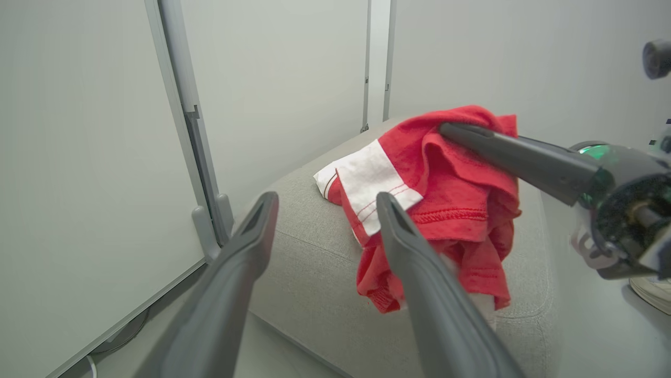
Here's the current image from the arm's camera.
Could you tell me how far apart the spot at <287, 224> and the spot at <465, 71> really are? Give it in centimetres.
~96.3 cm

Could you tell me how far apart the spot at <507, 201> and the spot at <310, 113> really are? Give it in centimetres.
~99.0 cm

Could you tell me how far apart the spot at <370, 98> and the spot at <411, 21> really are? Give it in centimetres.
~43.5 cm

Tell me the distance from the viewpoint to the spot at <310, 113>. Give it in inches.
~41.9 in

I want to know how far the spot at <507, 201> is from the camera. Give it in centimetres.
~14.2 cm

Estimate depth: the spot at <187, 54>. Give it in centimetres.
~58.6 cm

